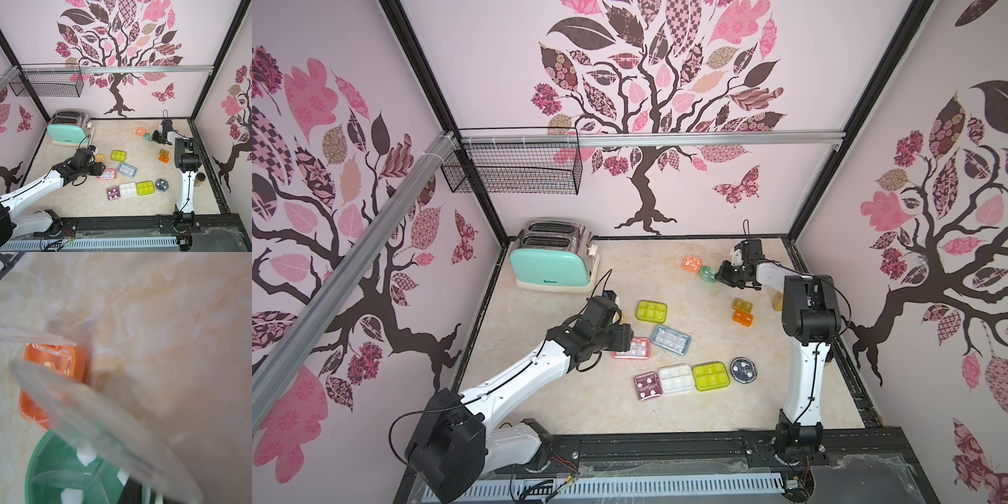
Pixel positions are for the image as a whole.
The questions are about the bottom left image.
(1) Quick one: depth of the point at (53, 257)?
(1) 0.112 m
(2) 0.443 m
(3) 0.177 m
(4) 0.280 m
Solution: 3
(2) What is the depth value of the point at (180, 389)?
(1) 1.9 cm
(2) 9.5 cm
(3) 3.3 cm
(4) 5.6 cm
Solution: 2
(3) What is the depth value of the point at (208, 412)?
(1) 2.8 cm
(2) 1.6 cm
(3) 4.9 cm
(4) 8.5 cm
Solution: 4
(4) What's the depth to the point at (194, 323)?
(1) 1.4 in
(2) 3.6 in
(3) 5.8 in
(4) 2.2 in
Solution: 2
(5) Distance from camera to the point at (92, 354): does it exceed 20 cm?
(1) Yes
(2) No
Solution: 2
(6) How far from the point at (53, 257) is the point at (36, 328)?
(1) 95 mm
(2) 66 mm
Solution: 2
